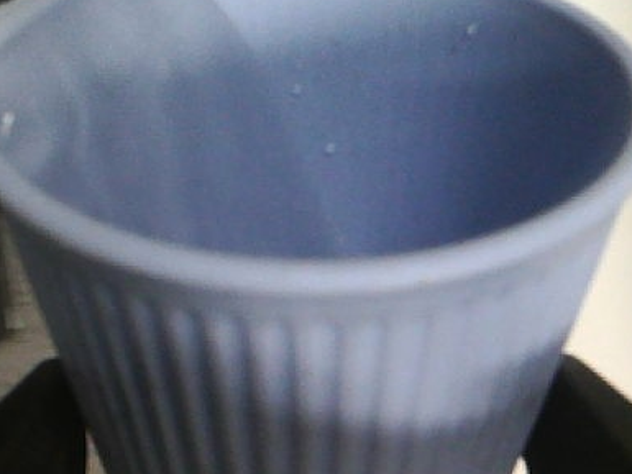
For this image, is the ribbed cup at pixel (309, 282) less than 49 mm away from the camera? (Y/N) N
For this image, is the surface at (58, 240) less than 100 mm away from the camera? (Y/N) Y
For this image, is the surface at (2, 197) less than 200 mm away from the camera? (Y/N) Y
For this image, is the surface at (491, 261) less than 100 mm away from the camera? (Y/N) Y
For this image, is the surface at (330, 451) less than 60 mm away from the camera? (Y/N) N
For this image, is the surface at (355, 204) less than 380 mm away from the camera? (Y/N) Y
